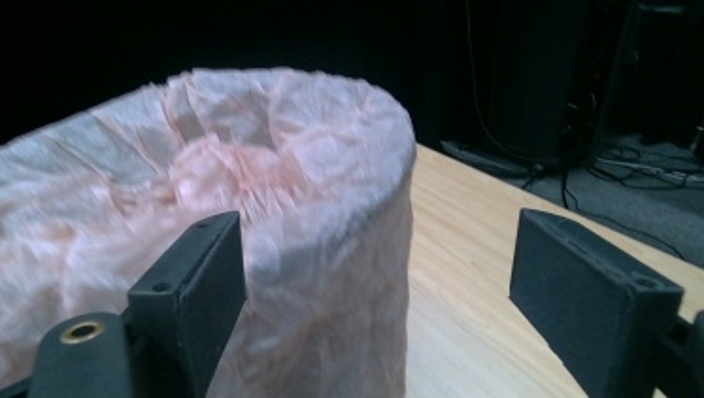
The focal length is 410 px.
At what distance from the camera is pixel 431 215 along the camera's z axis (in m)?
0.600

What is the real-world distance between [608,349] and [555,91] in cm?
176.8

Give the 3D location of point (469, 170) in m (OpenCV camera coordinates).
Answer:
(0.196, -0.047, 0.698)

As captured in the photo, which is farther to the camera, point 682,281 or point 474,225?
point 474,225

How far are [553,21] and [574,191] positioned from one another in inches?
26.53

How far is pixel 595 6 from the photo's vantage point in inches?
58.61

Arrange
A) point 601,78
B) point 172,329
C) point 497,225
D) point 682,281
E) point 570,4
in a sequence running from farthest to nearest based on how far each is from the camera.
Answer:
point 601,78
point 570,4
point 497,225
point 682,281
point 172,329

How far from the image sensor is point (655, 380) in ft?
0.222

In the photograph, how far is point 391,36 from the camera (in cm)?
162.8

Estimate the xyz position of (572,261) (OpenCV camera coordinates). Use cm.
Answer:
(4.2, 1.2, 7.9)

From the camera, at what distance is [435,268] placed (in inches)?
20.12

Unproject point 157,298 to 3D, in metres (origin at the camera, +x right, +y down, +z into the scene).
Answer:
(-0.031, 0.016, 0.065)

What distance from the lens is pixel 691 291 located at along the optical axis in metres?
0.453

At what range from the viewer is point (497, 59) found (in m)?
1.636

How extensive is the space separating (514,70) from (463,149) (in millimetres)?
410

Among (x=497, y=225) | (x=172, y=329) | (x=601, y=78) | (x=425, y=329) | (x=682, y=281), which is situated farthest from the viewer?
(x=601, y=78)

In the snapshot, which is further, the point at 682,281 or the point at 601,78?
the point at 601,78

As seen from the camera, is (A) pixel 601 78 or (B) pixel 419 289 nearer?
(B) pixel 419 289

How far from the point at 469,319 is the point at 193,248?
16.23 inches

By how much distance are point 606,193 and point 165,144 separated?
1835 mm

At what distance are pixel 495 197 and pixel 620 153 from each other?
1677 mm

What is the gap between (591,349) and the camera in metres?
0.075

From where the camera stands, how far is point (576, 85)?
1637mm
